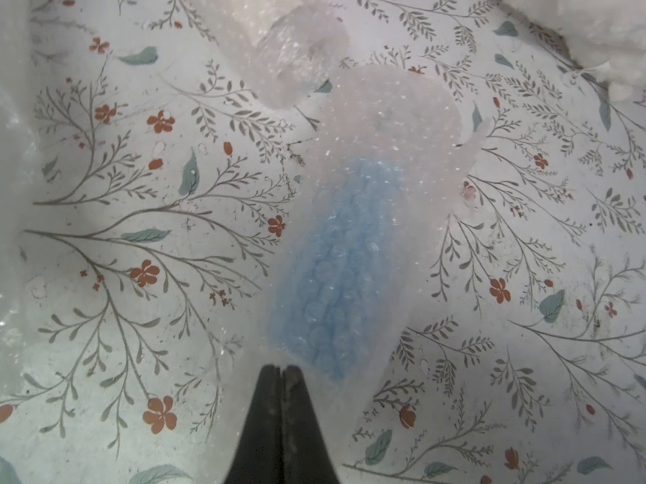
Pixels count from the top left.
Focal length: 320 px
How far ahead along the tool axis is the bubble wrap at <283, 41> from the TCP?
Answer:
0.148 meters
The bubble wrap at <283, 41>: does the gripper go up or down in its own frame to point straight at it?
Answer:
up
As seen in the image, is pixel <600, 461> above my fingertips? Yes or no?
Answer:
no
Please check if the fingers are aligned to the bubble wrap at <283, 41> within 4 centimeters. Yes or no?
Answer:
no
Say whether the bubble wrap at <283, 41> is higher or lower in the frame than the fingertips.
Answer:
higher
